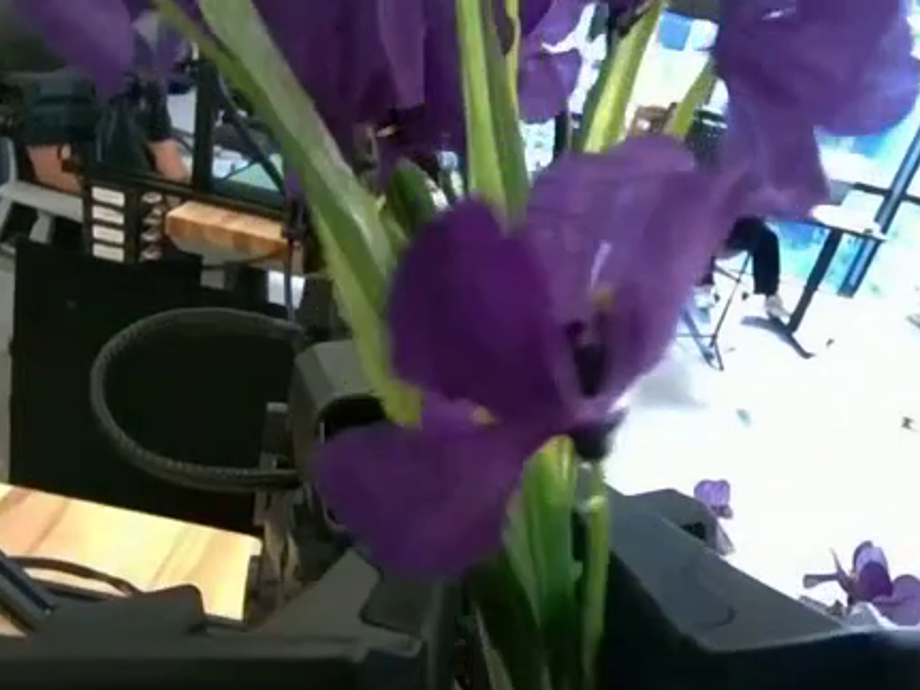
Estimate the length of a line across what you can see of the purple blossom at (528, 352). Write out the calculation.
Real size ≈ 2.5 cm
Opposite edges: (398, 274), (615, 405)
Size in pixels = sqrt((615 - 398)^2 + (405 - 274)^2) = 253 px
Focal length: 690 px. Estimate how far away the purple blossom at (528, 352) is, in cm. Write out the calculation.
Distance = focal length * real size / size in pixels = 690 * 2.5 / 253 = 6.8 cm
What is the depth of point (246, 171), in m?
1.588
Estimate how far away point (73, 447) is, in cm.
162.4
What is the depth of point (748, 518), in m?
2.321
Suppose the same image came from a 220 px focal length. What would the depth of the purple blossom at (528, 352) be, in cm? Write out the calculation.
Distance = focal length * real size / size in pixels = 220 * 2.5 / 253 = 2.2 cm
